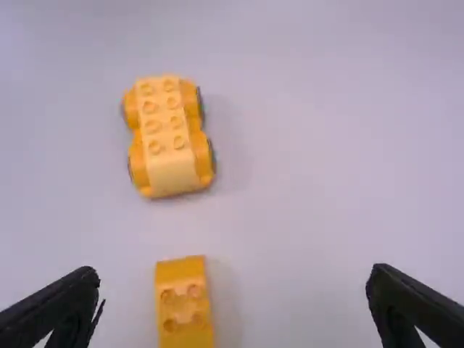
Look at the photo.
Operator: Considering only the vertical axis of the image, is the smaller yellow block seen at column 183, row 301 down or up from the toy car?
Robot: down
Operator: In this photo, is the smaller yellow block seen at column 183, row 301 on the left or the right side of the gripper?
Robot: left
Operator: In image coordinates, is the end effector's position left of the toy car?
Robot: no
